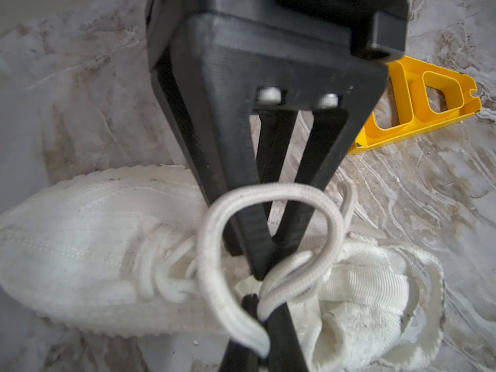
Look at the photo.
<question>Give the lateral move that would center the gripper on the shoe seen at (90,253). Roughly is fine.</question>
<answer>81 millimetres left</answer>
<question>After a 10 millimetres push forward along its pointing axis, is the end effector still shy of the shoe seen at (90,253)?</question>
<answer>yes</answer>
